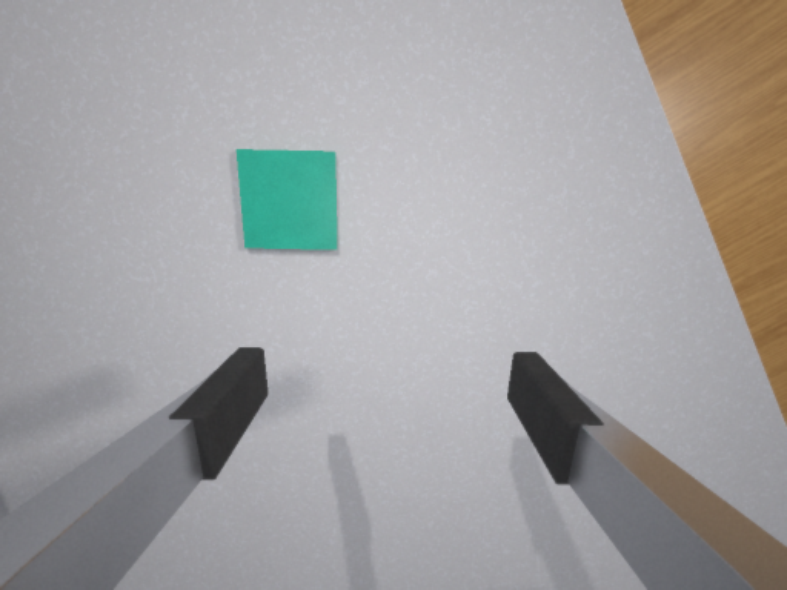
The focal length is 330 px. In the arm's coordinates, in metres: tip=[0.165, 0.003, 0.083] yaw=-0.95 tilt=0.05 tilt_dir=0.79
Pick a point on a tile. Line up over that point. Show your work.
Tile: at (288, 198)
Spot straight below the gripper: (390, 323)
Error right in the image ≈ -0.052 m
Error up in the image ≈ 0.065 m
Image right, in the arm's axes = (cos(yaw), sin(yaw)) = (cos(-0.95), sin(-0.95)) = (0.582, -0.813)
Image up, in the arm's axes = (-sin(yaw), cos(yaw)) = (0.813, 0.582)
Move = error right × image right + error up × image up = -0.052 × (0.582, -0.813) + 0.065 × (0.813, 0.582) = (0.023, 0.080) m
Target = tip + move = (0.165, 0.003) + (0.023, 0.080) = (0.188, 0.083) m
Length of the move = √(0.023² + 0.080²) = 0.083 m
Lined up already (within 0.02 m)? 0.083 ≥ 0.02, so no
